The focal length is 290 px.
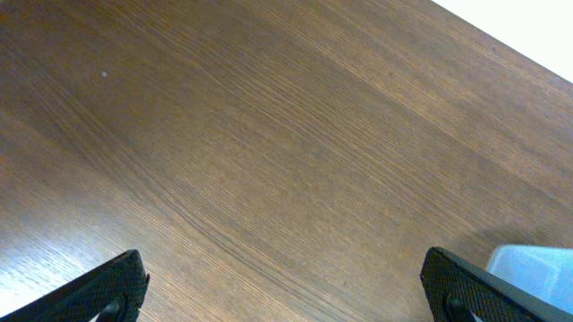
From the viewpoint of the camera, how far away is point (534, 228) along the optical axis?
0.349 meters

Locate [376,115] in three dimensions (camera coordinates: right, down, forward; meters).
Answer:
(0.111, -0.058, 0.366)

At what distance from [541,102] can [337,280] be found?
1.135 feet

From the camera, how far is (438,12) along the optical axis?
38.7cm

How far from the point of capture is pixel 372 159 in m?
0.358

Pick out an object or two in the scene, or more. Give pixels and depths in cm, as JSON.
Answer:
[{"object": "container", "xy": [533, 267], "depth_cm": 33.7}]

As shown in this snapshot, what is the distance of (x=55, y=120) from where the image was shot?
357mm

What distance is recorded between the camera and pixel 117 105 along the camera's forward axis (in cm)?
36.1

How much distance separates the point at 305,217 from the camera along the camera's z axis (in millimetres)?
346

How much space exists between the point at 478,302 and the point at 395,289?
0.988 feet

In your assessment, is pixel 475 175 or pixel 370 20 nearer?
pixel 475 175

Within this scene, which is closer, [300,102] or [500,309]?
[500,309]

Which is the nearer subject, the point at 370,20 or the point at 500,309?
the point at 500,309

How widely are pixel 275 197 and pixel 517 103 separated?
33.3 centimetres

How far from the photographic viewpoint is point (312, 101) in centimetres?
36.7

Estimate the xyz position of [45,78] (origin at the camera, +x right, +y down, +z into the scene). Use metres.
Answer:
(-0.308, -0.106, 0.365)

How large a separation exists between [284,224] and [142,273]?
0.255 m

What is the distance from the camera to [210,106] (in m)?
0.363
